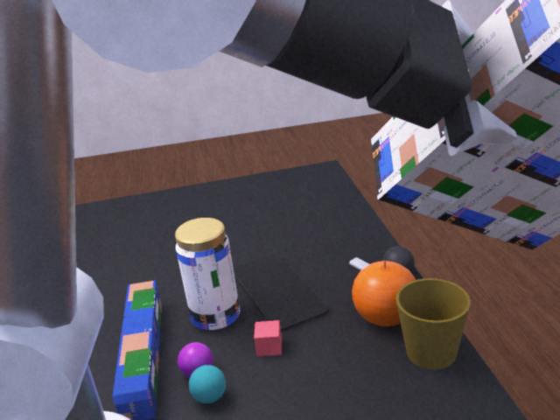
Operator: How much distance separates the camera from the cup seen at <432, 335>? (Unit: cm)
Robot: 63.4 cm
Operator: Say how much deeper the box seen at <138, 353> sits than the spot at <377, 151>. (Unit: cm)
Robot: 19.4 cm
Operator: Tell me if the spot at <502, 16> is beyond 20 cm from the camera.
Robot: yes
